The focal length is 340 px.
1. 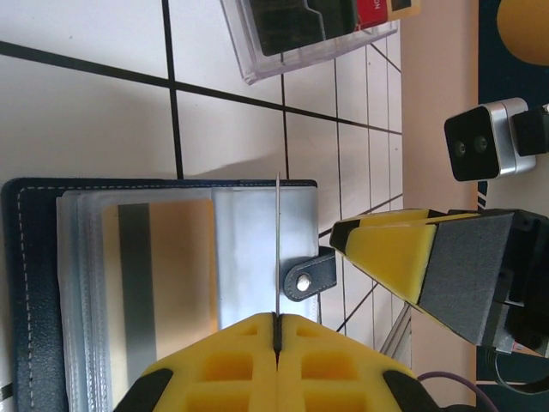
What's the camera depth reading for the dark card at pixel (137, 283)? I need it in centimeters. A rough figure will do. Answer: 12cm
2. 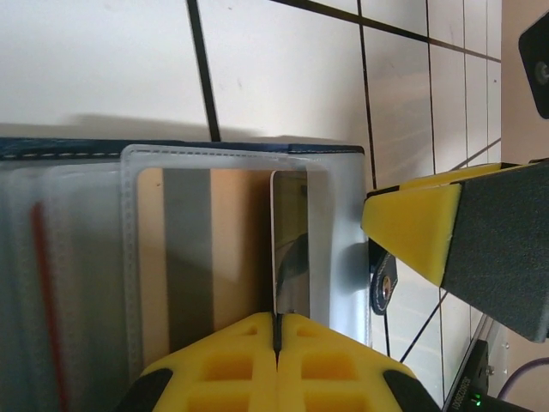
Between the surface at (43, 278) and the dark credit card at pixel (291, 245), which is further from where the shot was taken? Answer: The dark credit card at pixel (291, 245)
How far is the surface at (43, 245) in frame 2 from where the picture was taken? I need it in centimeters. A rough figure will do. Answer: 7cm
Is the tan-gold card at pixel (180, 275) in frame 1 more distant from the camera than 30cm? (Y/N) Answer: N
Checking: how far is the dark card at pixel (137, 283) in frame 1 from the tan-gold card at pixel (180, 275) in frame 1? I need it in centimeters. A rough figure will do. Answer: 2cm
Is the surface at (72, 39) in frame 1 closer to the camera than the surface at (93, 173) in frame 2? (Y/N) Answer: N
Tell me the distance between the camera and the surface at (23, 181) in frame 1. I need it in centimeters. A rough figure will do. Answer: 10cm
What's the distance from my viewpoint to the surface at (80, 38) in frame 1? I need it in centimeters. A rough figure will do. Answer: 12cm
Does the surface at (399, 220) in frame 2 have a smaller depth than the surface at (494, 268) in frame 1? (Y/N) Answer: Y
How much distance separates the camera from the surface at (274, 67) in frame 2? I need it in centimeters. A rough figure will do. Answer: 12cm
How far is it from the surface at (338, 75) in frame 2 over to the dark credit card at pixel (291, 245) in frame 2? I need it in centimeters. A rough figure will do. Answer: 8cm
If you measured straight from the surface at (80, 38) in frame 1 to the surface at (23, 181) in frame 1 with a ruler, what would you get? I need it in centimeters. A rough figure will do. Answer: 5cm
